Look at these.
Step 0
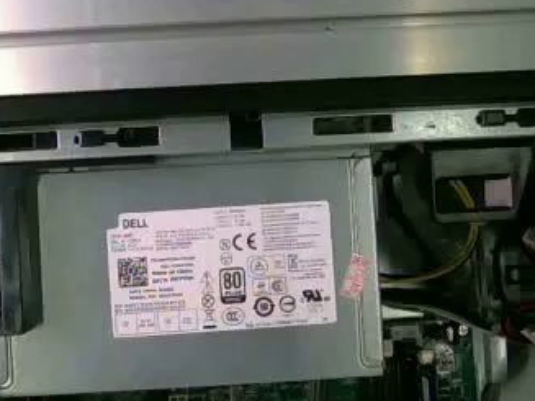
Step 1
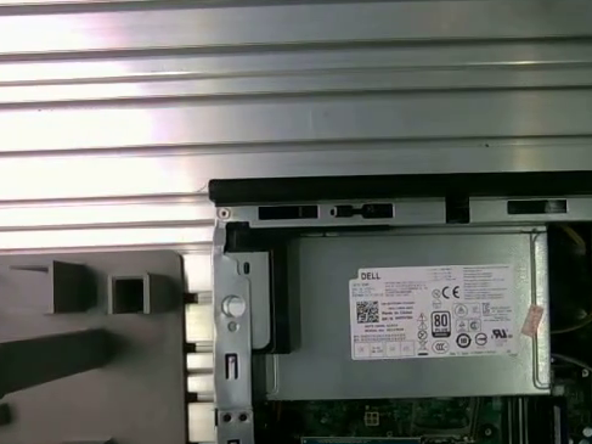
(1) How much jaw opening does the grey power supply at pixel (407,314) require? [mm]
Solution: 109
